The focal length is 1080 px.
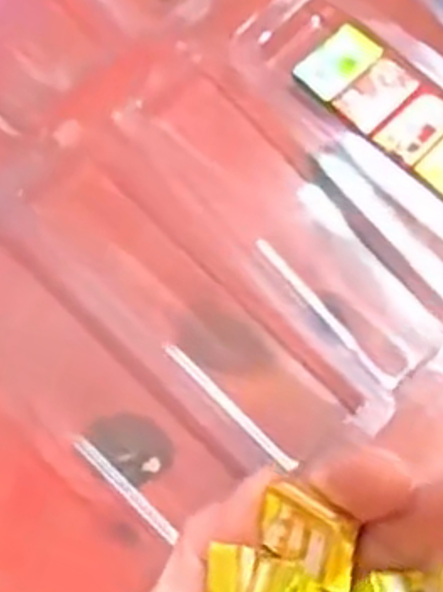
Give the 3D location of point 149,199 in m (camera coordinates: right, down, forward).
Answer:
(-0.023, -0.030, 0.348)

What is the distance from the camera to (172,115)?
357 mm

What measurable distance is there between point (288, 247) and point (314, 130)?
0.129 ft

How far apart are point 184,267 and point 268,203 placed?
33 millimetres

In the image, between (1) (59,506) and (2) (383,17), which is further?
(2) (383,17)

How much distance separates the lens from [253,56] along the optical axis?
0.36 m

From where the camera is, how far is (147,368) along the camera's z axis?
327 millimetres

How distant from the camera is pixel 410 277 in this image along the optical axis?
32.8cm

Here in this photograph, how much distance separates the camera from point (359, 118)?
0.34 m

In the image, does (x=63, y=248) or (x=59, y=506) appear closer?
(x=59, y=506)

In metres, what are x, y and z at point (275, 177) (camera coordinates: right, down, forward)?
(0.017, -0.037, 0.344)

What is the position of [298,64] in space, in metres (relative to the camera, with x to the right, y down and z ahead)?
(0.025, -0.074, 0.353)

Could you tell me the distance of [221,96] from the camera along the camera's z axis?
35.7 centimetres

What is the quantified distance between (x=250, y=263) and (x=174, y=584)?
11.5cm

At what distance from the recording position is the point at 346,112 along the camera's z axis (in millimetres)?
346

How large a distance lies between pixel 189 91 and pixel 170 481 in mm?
129

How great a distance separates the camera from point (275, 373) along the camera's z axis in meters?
0.32

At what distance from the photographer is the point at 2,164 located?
1.182ft

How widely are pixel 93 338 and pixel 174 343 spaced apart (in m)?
0.03

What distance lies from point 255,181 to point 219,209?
1.4cm
